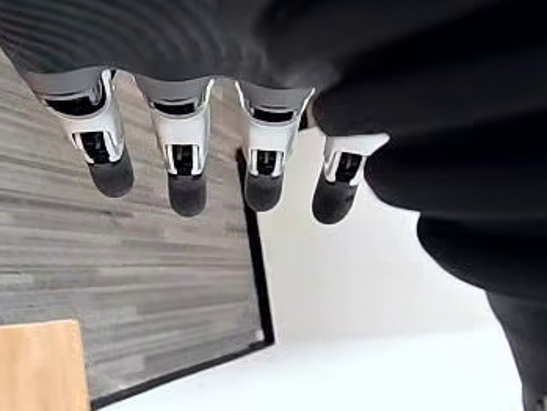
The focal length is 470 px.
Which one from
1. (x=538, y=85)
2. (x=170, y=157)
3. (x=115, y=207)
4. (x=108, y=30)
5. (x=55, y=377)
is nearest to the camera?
(x=538, y=85)

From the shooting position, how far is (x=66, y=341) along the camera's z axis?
11.46 inches

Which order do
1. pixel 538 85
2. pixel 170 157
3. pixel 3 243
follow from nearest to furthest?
pixel 538 85 < pixel 170 157 < pixel 3 243

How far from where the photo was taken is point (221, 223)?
135.9cm

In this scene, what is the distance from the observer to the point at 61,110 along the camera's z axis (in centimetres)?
12.7

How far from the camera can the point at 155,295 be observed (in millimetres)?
1062

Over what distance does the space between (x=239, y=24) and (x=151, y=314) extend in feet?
3.42

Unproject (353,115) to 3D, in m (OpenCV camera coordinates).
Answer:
(0.011, -0.012, 0.065)

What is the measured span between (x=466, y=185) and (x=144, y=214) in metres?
1.07

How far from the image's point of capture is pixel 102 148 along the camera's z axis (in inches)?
5.98

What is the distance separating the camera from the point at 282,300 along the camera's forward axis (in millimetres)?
1503

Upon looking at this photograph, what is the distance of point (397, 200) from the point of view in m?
0.07

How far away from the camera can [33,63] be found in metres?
0.09

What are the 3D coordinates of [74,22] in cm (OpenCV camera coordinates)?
(-3.0, -2.7, 7.5)

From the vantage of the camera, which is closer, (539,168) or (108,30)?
(539,168)

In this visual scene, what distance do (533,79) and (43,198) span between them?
3.044 feet

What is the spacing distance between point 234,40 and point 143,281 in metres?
1.02

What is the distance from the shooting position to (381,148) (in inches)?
2.87

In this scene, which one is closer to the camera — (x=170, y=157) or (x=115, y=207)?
(x=170, y=157)

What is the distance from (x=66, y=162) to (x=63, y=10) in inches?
36.72

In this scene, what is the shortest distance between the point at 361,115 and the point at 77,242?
3.051ft

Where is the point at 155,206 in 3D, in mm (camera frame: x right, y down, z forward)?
(-276, 5, 1125)

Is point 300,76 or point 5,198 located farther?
point 5,198
